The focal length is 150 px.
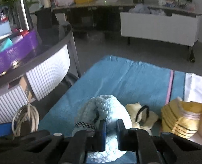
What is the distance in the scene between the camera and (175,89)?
1.063 feet

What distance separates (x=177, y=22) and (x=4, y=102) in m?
1.071

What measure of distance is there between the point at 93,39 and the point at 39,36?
3.218 ft

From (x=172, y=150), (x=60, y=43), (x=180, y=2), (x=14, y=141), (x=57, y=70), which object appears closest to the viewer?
(x=172, y=150)

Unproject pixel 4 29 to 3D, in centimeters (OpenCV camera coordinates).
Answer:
(-44.8, -24.3, 55.2)

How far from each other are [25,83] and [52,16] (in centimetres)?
36.6

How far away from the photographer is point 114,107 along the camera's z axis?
0.135 metres

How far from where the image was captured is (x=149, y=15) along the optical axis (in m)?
0.938

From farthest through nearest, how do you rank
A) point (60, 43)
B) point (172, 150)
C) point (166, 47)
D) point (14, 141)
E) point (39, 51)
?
point (166, 47)
point (60, 43)
point (39, 51)
point (14, 141)
point (172, 150)

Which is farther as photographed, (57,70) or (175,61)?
(175,61)

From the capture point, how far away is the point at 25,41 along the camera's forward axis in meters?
0.422

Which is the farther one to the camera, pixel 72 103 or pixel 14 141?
pixel 72 103

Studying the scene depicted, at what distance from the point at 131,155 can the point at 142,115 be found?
68 mm

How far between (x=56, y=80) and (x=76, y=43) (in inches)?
40.01

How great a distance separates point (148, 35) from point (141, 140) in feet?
3.594

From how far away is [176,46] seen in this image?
1273mm

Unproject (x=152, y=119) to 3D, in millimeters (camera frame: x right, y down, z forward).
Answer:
(86, 64, 236)

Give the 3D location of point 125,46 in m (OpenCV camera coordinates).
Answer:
(0.233, -0.340, 1.372)

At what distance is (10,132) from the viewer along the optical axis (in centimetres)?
17.3

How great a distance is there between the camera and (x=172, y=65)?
1071 millimetres

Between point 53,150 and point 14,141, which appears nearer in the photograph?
point 53,150

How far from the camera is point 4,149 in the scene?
9.7 cm

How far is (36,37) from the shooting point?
18.50 inches
